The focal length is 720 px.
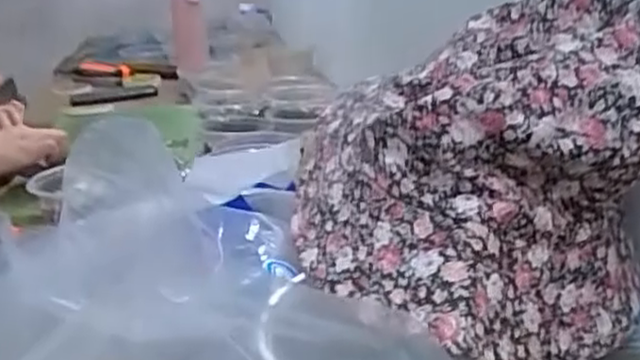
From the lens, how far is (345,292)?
0.376 metres

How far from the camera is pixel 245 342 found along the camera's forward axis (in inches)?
13.93

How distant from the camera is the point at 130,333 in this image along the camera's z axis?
0.353m

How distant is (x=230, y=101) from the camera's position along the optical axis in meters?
1.116

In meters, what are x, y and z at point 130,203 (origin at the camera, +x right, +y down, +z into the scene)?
(-0.117, 0.014, 0.450)

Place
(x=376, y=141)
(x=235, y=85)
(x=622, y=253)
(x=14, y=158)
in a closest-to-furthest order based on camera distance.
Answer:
1. (x=376, y=141)
2. (x=622, y=253)
3. (x=14, y=158)
4. (x=235, y=85)

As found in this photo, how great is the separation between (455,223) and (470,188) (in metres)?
0.019

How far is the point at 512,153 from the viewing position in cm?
34.2

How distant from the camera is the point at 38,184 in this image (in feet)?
2.542

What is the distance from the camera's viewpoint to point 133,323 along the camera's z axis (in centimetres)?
35.7

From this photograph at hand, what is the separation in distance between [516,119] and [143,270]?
0.685 ft

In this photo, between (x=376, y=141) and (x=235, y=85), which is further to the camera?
(x=235, y=85)

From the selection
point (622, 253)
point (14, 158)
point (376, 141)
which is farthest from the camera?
point (14, 158)

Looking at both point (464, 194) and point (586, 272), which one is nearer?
point (464, 194)

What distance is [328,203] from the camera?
42.6cm

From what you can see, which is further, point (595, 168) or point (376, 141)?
point (376, 141)

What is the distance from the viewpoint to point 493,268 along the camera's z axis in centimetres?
34.7

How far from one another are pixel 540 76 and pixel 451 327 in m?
0.122

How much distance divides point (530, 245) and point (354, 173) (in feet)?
0.347

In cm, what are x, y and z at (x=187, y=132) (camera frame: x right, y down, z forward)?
(-20.7, -7.4, 113.2)

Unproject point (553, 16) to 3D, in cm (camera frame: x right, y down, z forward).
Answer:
(13.6, -9.5, 41.6)

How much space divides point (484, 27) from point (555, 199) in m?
0.119

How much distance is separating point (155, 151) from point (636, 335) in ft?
1.041
